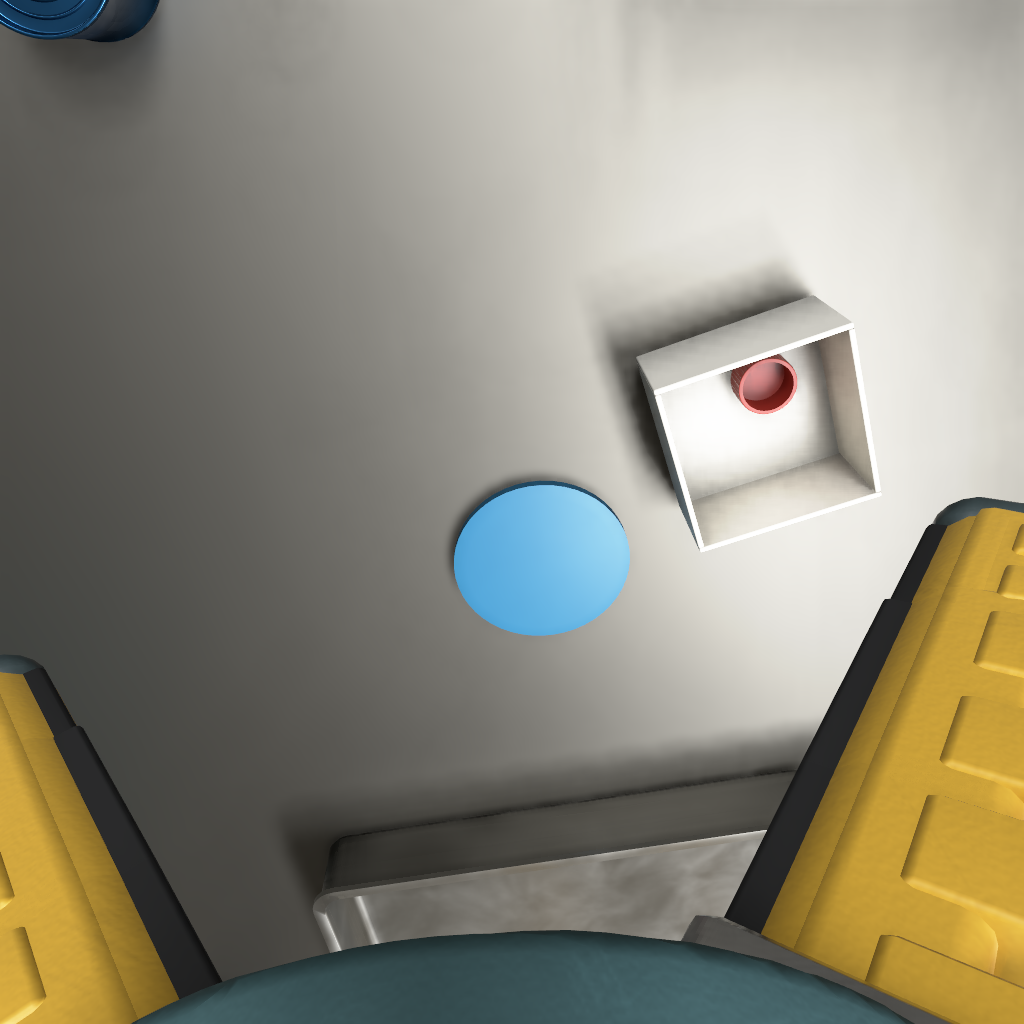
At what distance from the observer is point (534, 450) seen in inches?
19.35

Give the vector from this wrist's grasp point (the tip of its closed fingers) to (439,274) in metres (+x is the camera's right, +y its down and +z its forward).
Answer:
(-0.035, -0.146, 0.326)

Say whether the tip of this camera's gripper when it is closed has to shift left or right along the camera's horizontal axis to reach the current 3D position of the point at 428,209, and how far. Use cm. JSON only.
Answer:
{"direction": "left", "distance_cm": 4.0}

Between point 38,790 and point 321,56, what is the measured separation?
393 mm

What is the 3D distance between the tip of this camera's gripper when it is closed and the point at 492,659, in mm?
452

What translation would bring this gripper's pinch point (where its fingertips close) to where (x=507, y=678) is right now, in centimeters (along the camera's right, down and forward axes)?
(0.0, 9.0, 45.4)

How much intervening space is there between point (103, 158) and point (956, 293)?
444 millimetres

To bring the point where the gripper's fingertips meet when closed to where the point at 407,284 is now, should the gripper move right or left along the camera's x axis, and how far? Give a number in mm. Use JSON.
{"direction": "left", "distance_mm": 52}

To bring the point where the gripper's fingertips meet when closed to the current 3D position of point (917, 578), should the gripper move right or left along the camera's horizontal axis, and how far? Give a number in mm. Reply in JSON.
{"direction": "right", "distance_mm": 48}

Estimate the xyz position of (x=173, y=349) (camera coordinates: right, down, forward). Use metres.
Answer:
(-0.182, -0.088, 0.456)

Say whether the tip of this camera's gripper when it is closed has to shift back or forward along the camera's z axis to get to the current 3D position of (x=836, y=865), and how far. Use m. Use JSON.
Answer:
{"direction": "back", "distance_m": 0.054}

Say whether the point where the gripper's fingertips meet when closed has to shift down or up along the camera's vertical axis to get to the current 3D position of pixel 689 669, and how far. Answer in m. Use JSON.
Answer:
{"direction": "down", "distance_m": 0.085}

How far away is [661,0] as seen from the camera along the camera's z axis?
1.272 ft

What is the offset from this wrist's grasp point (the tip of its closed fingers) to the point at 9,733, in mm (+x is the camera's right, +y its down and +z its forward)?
(-53, 3, -22)

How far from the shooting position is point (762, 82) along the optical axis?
1.329 feet

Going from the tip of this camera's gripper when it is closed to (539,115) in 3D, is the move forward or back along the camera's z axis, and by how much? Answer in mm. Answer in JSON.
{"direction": "forward", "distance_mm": 292}

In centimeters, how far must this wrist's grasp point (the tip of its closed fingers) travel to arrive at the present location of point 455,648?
44.7

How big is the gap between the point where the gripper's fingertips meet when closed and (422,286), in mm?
360

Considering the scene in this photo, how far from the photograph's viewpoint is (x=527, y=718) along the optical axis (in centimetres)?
58.7

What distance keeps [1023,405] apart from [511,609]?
32.3 centimetres
